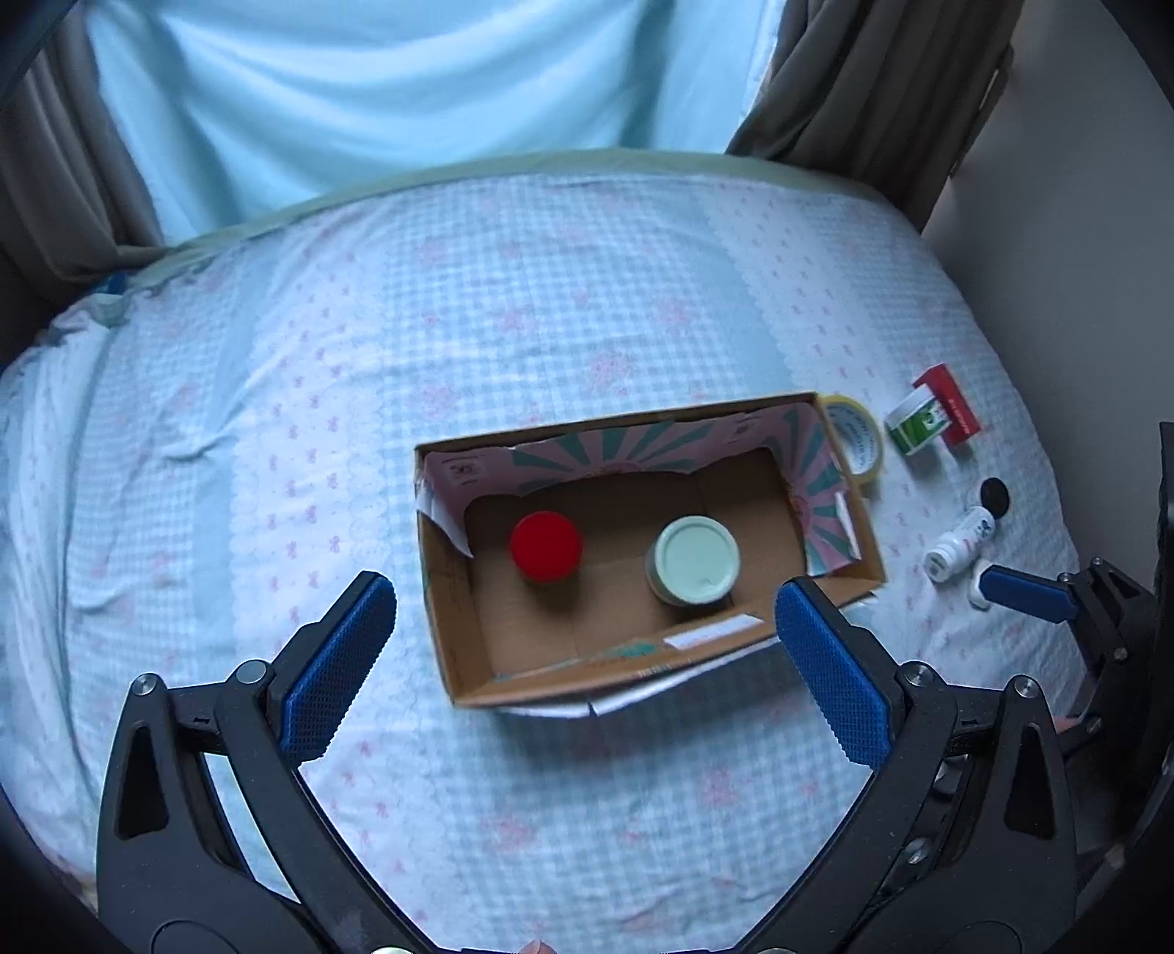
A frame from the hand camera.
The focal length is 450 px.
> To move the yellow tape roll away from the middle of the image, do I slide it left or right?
right
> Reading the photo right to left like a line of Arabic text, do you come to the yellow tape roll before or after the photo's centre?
before
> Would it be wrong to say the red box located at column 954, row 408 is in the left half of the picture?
yes
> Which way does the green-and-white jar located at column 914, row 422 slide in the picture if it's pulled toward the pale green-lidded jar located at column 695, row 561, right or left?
left
